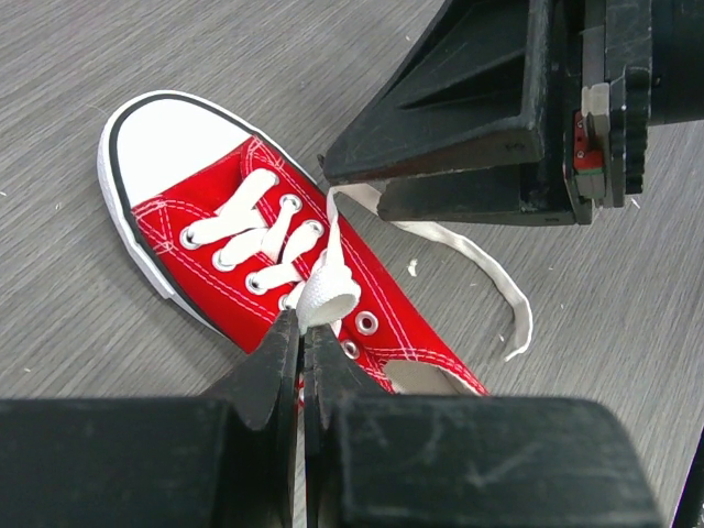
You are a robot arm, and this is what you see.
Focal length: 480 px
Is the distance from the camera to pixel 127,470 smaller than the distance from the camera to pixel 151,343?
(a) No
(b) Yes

(b)

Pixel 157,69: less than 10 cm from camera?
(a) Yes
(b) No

(b)

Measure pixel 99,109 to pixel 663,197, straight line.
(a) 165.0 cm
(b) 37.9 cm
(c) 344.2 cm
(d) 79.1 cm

(b)

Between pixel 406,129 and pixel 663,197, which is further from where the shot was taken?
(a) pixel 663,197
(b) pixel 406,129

(a)

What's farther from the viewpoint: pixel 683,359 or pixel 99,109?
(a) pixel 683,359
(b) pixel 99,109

(a)

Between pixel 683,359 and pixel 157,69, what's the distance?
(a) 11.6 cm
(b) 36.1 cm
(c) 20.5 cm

(b)

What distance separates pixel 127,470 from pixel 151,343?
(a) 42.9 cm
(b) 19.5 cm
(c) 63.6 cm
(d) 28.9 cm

(b)

